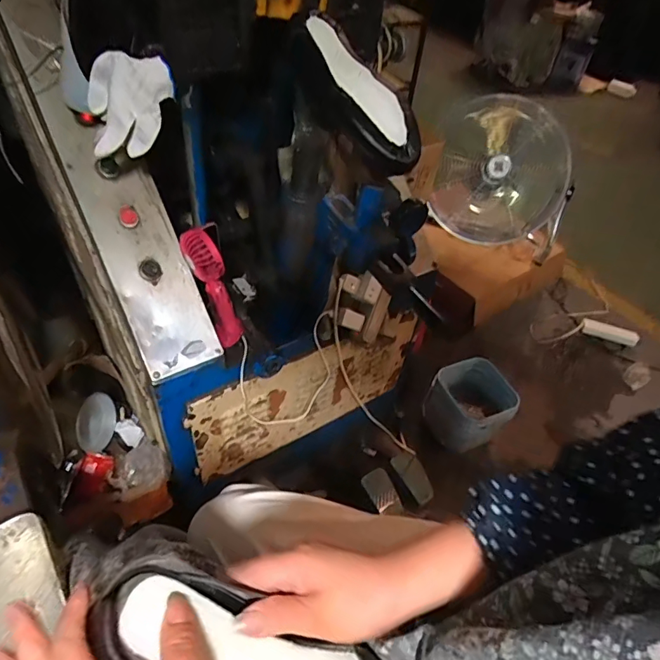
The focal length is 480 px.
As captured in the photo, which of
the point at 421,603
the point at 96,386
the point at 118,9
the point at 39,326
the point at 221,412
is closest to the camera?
the point at 421,603

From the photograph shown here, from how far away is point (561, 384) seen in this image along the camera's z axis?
1928mm

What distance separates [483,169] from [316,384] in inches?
42.41

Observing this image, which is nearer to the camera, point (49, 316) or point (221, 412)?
point (221, 412)

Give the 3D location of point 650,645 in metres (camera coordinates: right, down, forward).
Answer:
(0.129, 0.127, 0.191)

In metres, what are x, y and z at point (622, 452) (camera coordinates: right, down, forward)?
(0.225, 0.094, 0.367)

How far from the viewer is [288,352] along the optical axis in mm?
933

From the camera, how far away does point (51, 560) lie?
1.511ft

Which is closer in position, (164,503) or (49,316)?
(164,503)

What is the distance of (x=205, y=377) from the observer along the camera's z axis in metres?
0.84

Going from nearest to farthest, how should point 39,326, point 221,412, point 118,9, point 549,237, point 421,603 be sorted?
point 421,603, point 118,9, point 221,412, point 39,326, point 549,237

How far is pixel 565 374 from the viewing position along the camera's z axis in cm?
193.7

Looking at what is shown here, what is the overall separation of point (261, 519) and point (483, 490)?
251 mm

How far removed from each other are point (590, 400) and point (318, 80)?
1.81 m

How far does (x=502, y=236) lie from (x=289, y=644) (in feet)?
6.38

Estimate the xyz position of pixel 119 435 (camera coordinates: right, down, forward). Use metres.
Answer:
(-0.436, 0.219, 0.987)

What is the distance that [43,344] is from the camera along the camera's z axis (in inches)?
52.43

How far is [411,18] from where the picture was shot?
1.74m

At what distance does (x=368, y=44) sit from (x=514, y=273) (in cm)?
134.2

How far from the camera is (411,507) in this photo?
127.9cm

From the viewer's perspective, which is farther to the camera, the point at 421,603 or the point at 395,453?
the point at 395,453

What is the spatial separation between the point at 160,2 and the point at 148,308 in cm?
42.9

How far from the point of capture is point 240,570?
1.154 ft
